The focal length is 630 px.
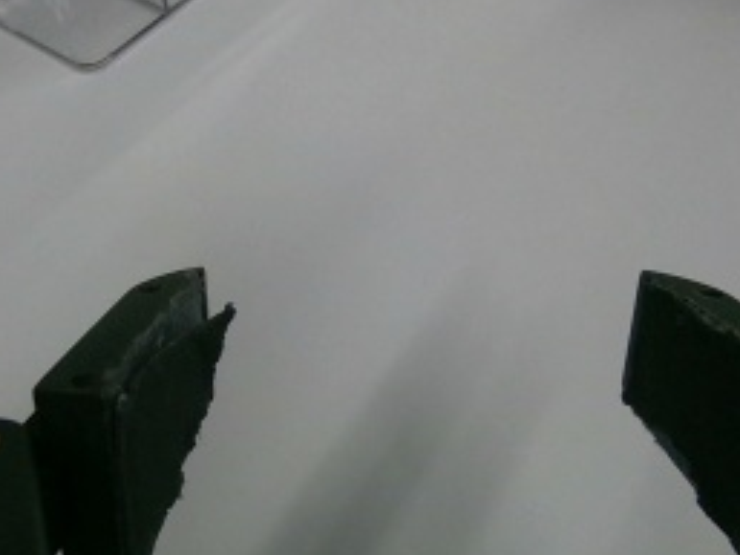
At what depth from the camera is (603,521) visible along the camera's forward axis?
16.4cm

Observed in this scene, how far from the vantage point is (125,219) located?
0.652 feet

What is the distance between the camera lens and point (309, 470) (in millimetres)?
164

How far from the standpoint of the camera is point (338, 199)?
0.210m

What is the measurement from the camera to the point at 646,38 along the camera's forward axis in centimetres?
27.0

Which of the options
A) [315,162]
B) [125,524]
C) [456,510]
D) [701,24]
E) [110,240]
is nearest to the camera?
[125,524]

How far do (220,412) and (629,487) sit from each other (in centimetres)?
11.2

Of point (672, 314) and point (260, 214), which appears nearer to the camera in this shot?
point (672, 314)

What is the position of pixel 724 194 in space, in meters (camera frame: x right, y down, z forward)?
(0.129, -0.031, 0.227)

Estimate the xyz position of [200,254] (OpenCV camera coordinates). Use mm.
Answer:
(-53, -7, 195)

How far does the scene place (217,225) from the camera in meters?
0.201

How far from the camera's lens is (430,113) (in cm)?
23.5

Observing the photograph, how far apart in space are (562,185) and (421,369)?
0.090 metres

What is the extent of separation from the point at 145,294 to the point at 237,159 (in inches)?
5.32

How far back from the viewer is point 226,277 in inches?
7.53

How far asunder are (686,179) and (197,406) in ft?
0.675

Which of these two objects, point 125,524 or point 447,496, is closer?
point 125,524

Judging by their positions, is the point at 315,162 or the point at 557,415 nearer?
the point at 557,415

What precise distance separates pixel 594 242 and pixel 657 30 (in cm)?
12.8

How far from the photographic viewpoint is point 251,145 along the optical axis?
0.219 metres

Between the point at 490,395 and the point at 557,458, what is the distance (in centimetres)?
2.4

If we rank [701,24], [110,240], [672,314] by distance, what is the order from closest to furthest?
1. [672,314]
2. [110,240]
3. [701,24]

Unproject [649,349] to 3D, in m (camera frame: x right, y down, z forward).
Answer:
(0.042, 0.011, 0.094)
